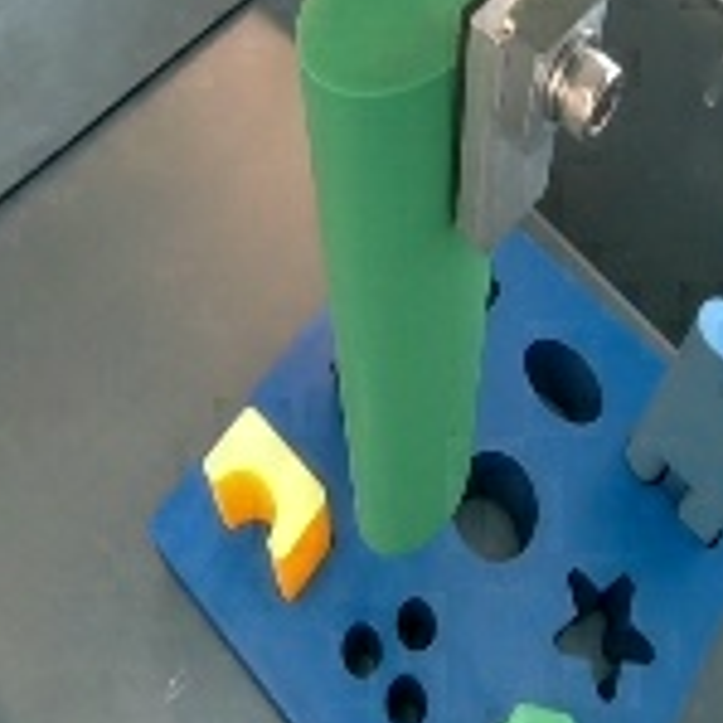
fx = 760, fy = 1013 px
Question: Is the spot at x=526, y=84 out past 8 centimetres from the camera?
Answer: Yes.

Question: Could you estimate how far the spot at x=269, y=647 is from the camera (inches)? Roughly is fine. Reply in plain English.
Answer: The camera is separated from the spot at x=269, y=647 by 14 inches.

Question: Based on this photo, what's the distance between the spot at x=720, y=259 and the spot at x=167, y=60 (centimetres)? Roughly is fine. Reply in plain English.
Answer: As the crow flies, the spot at x=720, y=259 to the spot at x=167, y=60 is 39 centimetres.

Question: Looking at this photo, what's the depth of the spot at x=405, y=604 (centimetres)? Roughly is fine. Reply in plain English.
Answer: The spot at x=405, y=604 has a depth from the camera of 37 centimetres.

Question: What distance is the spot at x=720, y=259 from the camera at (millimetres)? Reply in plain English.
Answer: From the viewpoint of this photo, the spot at x=720, y=259 is 425 millimetres away.

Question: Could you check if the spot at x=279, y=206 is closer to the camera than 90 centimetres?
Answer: Yes.

